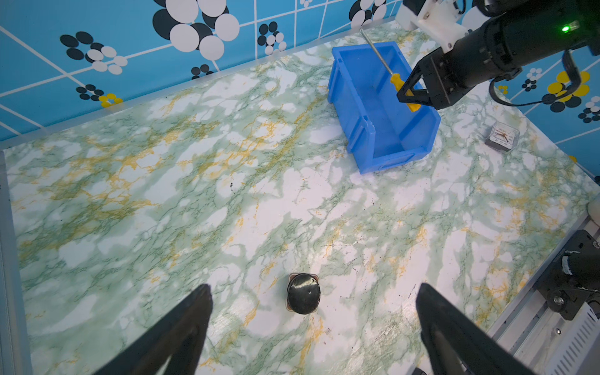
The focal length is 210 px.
Depth-wise, along the approach, the brown jar lies in front of the fingers by 111 mm.
The left/right gap between the gripper fingers and the brown jar measures 5 mm to the left.
